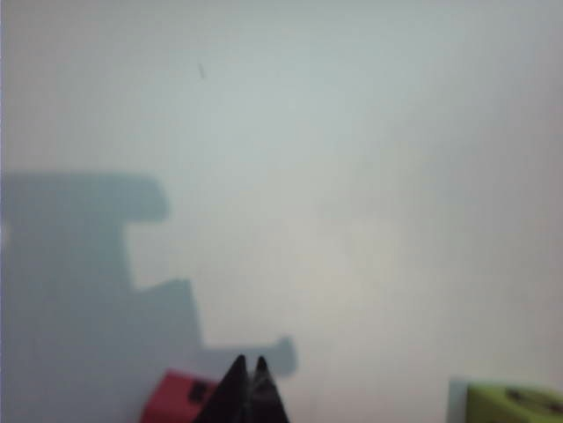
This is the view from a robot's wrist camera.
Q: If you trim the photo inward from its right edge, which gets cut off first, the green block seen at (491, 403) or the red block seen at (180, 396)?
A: The green block.
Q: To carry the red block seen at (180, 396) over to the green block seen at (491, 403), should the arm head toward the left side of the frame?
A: No.
